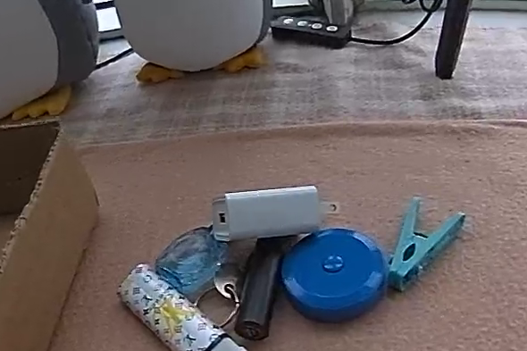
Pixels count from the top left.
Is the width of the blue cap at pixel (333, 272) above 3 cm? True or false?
True
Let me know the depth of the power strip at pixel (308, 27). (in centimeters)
44.0 cm
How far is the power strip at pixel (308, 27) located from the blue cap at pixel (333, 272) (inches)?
10.5 in
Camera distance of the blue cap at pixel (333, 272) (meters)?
0.263 m
